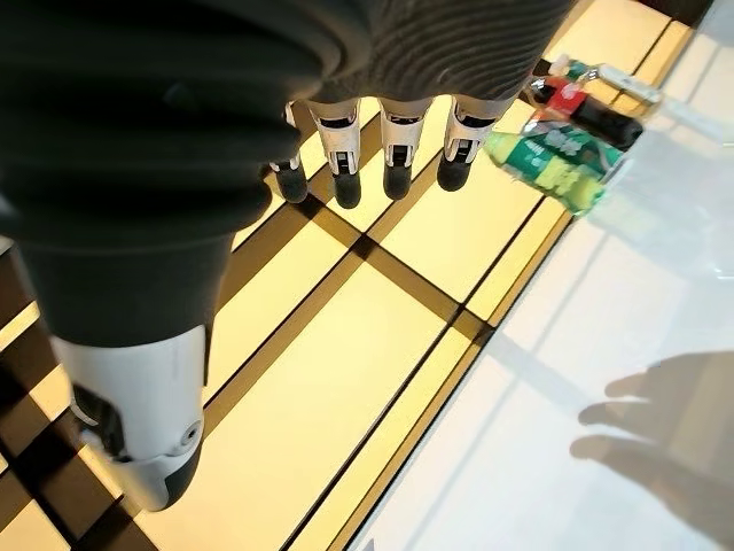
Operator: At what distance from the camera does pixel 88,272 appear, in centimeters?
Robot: Relative to the camera, pixel 88,272 sits at a depth of 5.1 centimeters.
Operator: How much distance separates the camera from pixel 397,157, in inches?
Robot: Pixel 397,157 sits 6.3 inches from the camera.
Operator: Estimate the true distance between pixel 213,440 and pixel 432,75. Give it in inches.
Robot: The real-world distance between pixel 213,440 and pixel 432,75 is approximately 21.1 inches.
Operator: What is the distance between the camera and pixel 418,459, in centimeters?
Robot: The camera sees pixel 418,459 at a depth of 45.3 centimeters.
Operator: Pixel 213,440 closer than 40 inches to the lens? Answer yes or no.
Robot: Yes.
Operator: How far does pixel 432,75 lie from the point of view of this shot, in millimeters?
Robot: From the viewpoint of this photo, pixel 432,75 is 86 millimeters away.
